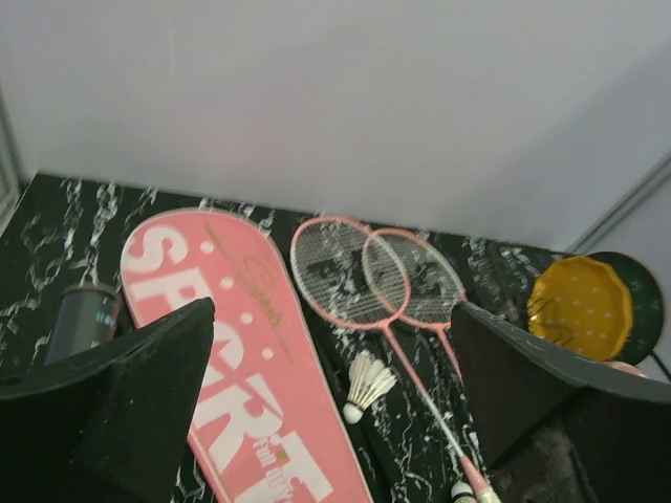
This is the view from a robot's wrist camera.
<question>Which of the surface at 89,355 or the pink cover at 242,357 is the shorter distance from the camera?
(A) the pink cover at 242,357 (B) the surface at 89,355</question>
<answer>(B) the surface at 89,355</answer>
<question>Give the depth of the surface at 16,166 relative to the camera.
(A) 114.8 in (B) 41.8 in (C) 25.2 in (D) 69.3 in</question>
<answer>(C) 25.2 in</answer>
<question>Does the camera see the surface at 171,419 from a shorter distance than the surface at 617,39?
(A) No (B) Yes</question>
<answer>(B) Yes</answer>
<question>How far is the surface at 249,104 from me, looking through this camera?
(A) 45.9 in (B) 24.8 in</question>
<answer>(B) 24.8 in</answer>
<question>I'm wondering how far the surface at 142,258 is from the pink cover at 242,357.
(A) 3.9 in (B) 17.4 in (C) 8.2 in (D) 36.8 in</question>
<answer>(C) 8.2 in</answer>
